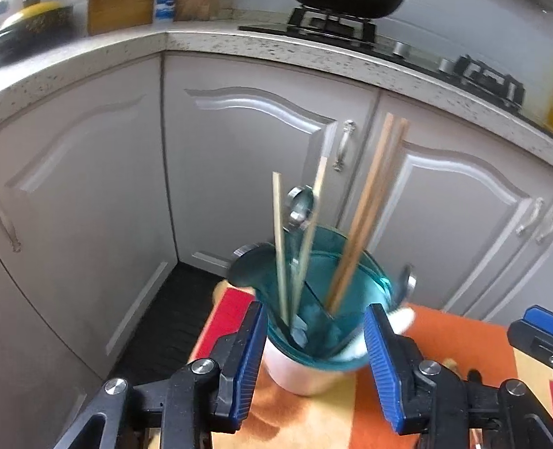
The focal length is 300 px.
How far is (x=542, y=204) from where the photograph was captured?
1.465ft

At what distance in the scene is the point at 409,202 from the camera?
573mm

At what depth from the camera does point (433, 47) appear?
30.38 inches

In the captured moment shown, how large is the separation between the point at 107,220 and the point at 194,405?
60.2cm

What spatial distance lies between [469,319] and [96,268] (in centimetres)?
70.7

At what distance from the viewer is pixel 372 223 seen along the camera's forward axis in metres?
0.249

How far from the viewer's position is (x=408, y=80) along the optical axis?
1.344ft

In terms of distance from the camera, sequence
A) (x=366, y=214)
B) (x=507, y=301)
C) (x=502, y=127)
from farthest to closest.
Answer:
(x=507, y=301), (x=502, y=127), (x=366, y=214)

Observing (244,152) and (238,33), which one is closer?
(238,33)

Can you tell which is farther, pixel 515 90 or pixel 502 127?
pixel 515 90

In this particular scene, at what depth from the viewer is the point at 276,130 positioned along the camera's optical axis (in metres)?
0.571

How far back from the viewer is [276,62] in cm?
48.1

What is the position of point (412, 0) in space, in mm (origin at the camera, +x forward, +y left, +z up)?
(700, -413, 754)

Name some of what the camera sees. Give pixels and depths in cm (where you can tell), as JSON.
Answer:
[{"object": "long brown chopsticks", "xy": [369, 215], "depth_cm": 24.9}, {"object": "cup", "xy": [313, 311], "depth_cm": 27.3}, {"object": "pale thin chopsticks", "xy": [277, 234]}]

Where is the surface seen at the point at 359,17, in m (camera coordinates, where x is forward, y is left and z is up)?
(0.596, -0.188, 0.526)

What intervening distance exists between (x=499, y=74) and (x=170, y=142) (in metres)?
0.834

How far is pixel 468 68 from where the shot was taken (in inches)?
23.87

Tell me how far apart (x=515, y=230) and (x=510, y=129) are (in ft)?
0.850
